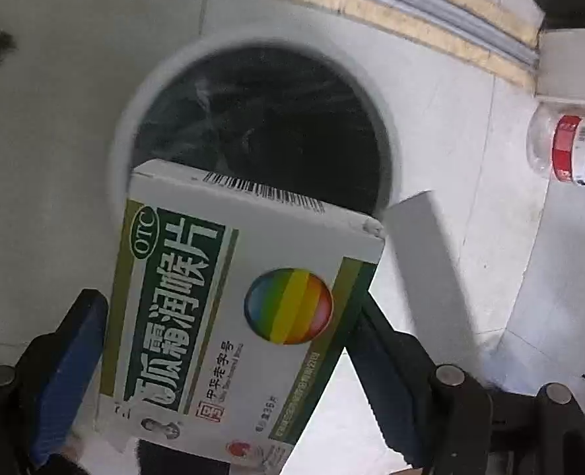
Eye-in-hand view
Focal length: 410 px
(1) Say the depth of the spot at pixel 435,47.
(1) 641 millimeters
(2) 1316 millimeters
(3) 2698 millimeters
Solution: 1
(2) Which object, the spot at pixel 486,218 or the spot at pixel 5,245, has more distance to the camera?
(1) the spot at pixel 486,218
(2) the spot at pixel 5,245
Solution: 1
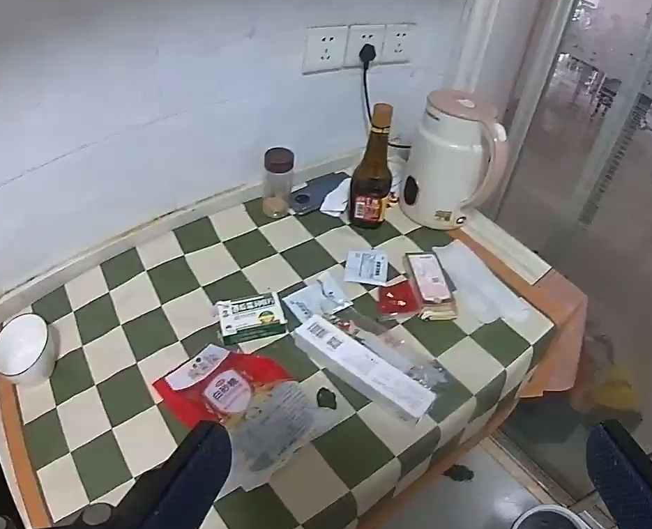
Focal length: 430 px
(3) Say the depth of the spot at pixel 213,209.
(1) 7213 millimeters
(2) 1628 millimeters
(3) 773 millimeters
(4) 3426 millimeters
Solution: 3
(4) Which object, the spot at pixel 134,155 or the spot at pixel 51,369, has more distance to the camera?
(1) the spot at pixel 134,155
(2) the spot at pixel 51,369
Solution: 1
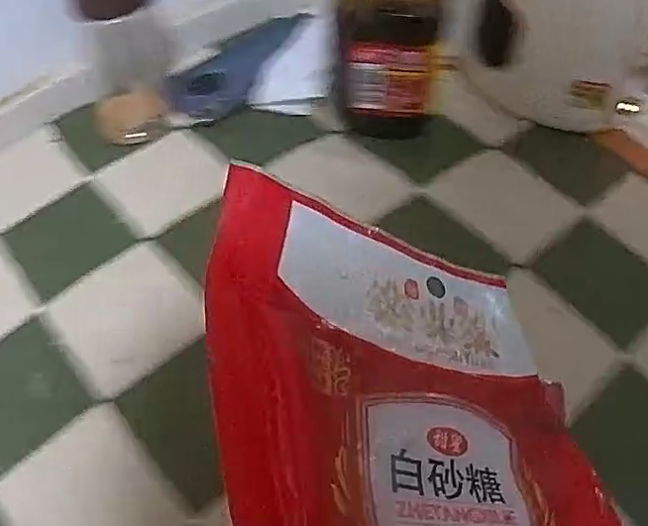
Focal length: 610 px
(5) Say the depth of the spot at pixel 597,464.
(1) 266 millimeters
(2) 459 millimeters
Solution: 1
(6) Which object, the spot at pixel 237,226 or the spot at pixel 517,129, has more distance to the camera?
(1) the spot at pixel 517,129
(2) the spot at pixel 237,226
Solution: 1
